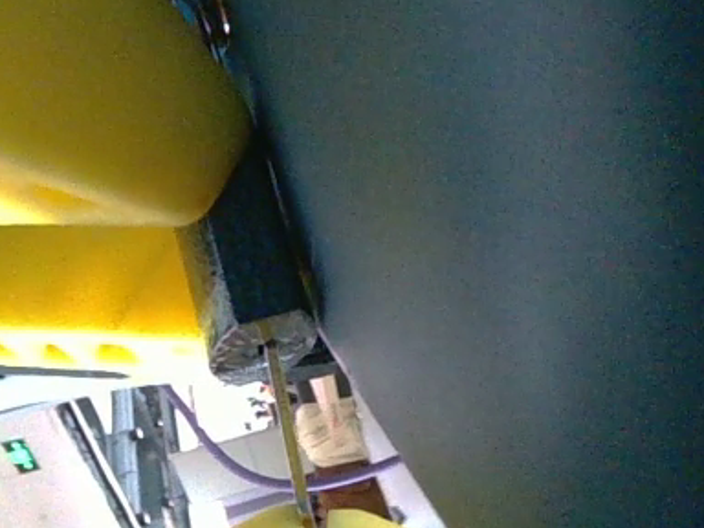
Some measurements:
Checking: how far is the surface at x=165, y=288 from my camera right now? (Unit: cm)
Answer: 10.8
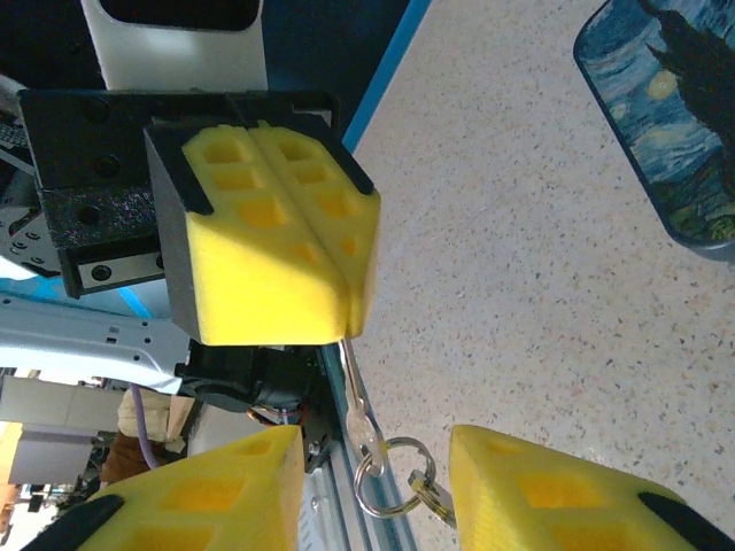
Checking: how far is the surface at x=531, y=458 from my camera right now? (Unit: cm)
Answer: 7.4
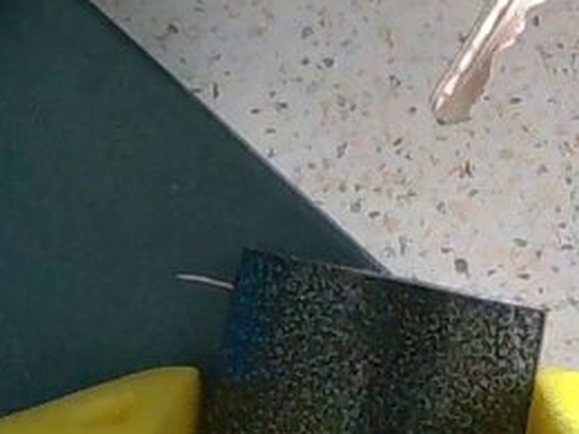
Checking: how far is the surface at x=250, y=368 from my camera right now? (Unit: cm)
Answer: 8.8
